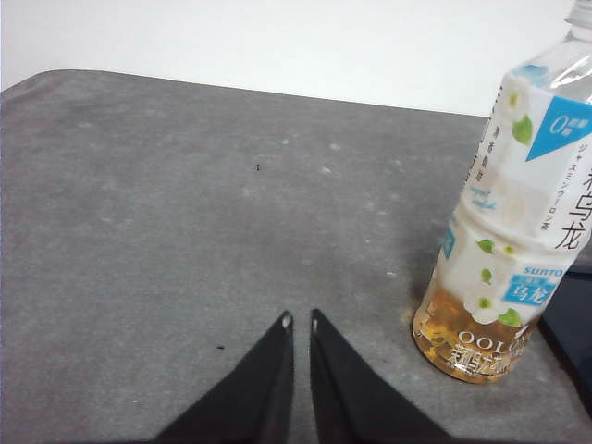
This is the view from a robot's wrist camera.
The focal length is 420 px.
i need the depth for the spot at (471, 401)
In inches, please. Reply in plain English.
9.7in, roughly.
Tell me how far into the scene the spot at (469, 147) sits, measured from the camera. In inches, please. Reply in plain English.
It's roughly 23.2in from the lens.
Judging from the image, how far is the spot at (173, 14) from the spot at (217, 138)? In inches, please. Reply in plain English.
Just about 10.0in.
